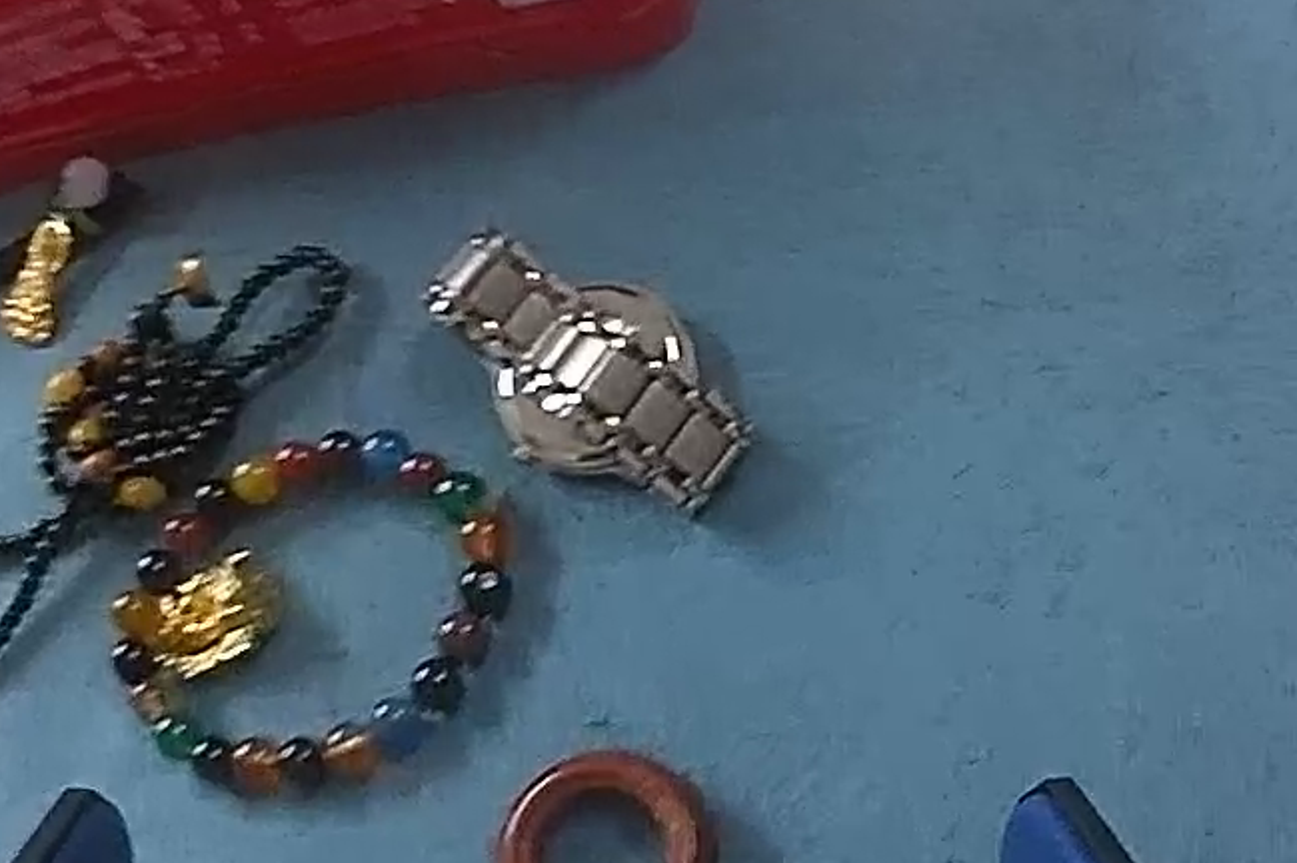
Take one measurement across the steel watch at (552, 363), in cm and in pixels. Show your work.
Physical span ~ 5.4 cm
Edges: (429, 314), (750, 443)
Span in pixels = sqrt((750 - 429)**2 + (443 - 314)**2) = 346 px
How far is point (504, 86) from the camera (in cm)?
22.7
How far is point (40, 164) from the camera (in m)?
0.258
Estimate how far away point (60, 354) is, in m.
0.236
